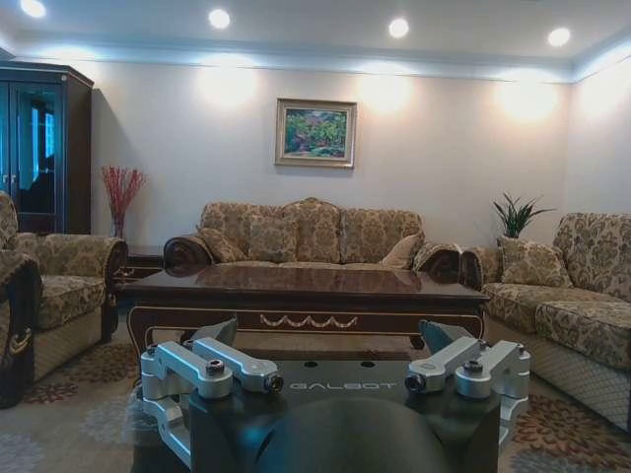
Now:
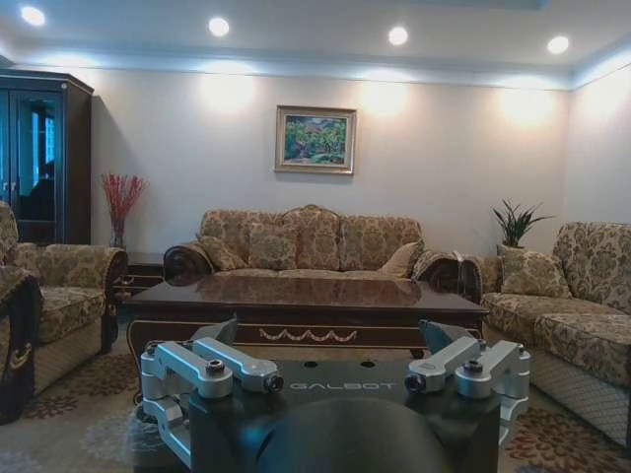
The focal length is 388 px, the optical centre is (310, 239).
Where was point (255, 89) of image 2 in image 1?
[256, 82]
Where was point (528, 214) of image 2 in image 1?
[529, 207]
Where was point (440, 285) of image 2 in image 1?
[440, 276]
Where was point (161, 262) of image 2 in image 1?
[161, 254]
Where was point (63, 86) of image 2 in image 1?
[63, 78]
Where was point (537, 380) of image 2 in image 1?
[538, 369]
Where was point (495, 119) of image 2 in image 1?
[495, 112]
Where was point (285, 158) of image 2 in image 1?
[285, 151]
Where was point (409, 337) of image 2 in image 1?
[410, 324]
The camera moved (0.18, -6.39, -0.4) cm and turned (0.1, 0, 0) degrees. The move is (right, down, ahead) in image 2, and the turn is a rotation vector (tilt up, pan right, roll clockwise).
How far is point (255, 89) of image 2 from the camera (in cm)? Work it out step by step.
In image 1: (256, 82)
Lens distortion: small
Corrected for the turn = (256, 82) rotated by (-0.1, 0, 0) degrees = (256, 83)
Disparity in y = 83 − 89 = -6 px, too small to triangulate
Estimated depth ≈ 378.8 cm
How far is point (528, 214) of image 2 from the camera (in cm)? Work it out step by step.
In image 1: (529, 207)
Lens distortion: small
Corrected for the turn = (529, 207) rotated by (-0.1, 0, 0) degrees = (529, 208)
Disparity in y = 208 − 214 = -6 px, too small to triangulate
Estimated depth ≈ 358.2 cm
